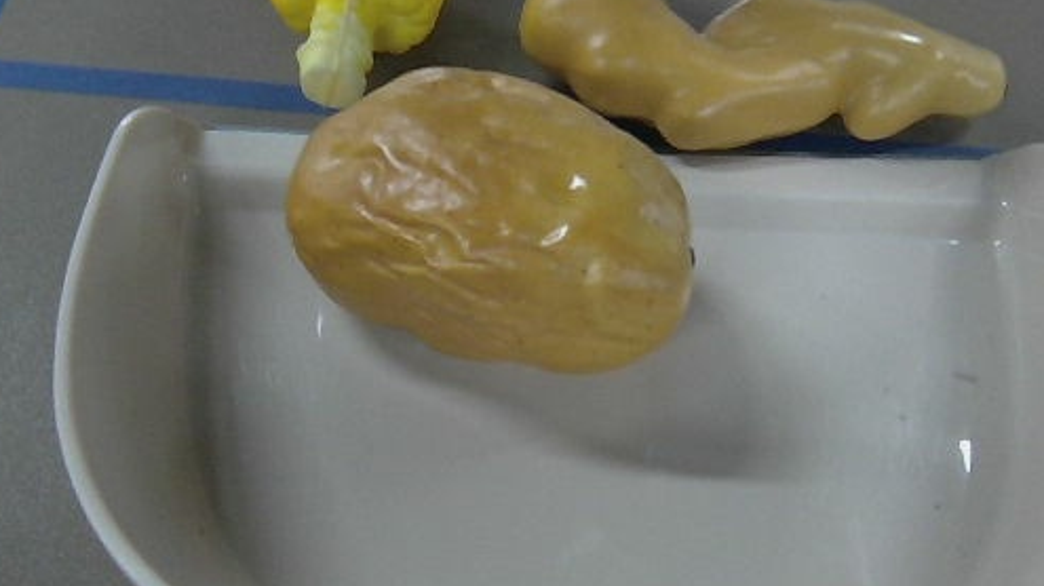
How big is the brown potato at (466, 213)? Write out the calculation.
True size ≈ 8.6 cm
Opposite edges: (290, 188), (687, 245)
Size in the image = √((687 − 290)² + (245 − 188)²) = 401 px
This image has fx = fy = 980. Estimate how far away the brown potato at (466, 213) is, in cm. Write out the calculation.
Distance from the camera = focal length × true size / size in the image = 980 × 8.6 / 401 = 21.0 cm
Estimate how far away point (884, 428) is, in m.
0.235
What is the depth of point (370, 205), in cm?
20.2
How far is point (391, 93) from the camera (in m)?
0.211
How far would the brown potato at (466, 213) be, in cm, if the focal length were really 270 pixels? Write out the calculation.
Distance from the camera = focal length × true size / size in the image = 270 × 8.6 / 401 = 5.8 cm
